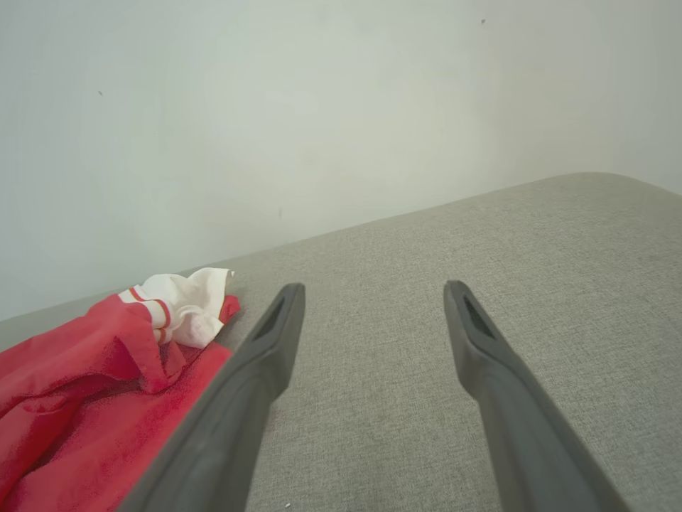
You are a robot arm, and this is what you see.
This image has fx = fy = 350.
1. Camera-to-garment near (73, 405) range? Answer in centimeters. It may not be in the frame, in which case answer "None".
Roughly 22.9 cm.
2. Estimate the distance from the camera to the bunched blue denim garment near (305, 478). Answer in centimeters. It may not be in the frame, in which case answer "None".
None
